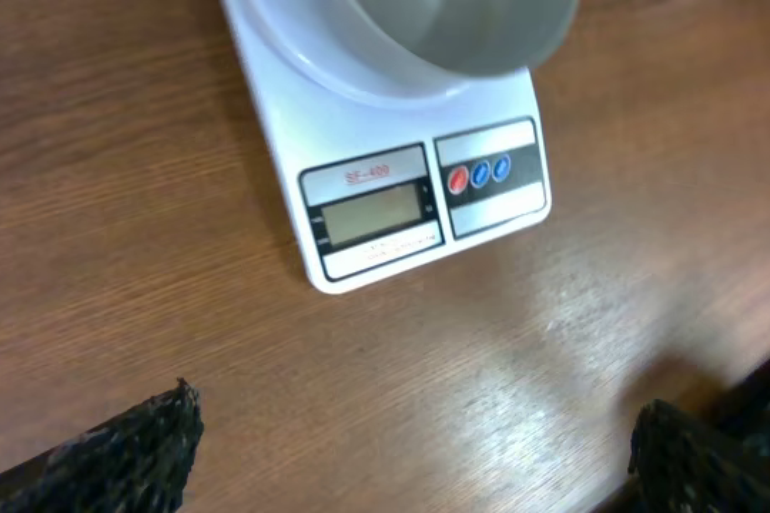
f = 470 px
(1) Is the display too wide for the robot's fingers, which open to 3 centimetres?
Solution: no
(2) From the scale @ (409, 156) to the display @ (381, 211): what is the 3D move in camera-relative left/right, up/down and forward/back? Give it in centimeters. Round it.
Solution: 1 centimetre to the left, 3 centimetres down, 0 centimetres back
